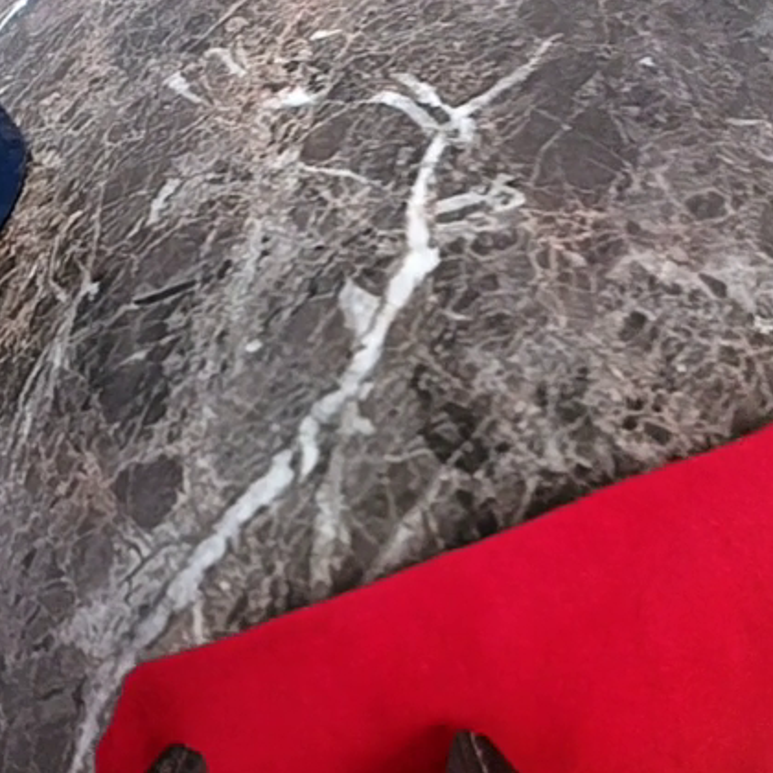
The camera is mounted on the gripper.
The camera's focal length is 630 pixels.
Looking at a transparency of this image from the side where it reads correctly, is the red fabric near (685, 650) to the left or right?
right

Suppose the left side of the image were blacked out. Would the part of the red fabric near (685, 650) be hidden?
no

